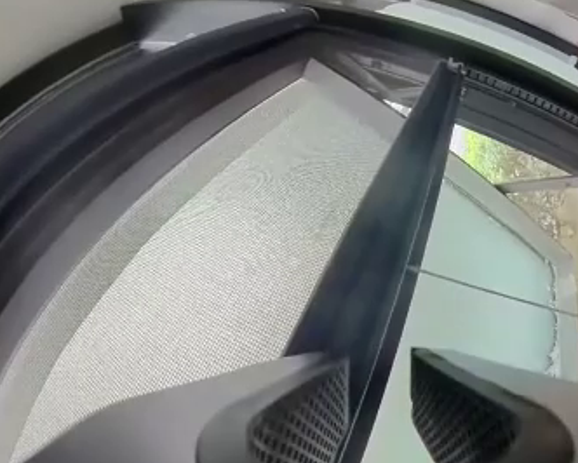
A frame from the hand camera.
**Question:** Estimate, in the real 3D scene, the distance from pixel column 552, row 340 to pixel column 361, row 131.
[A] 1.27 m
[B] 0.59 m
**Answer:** B

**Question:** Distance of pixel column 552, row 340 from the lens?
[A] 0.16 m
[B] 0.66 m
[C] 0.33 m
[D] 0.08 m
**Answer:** C

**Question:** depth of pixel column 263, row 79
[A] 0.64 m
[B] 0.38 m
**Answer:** B

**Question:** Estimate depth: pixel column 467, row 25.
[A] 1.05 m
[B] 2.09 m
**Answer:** A

